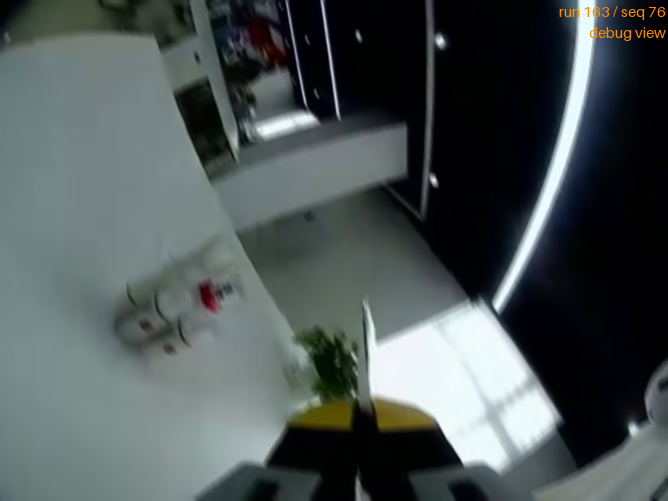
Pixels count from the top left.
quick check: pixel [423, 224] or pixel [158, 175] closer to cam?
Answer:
Pixel [158, 175].
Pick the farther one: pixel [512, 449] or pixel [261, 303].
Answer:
Pixel [512, 449].
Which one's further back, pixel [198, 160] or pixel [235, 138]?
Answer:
Pixel [235, 138].
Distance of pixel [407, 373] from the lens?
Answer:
7.8 feet.
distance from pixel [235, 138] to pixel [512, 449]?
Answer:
12.9 feet.
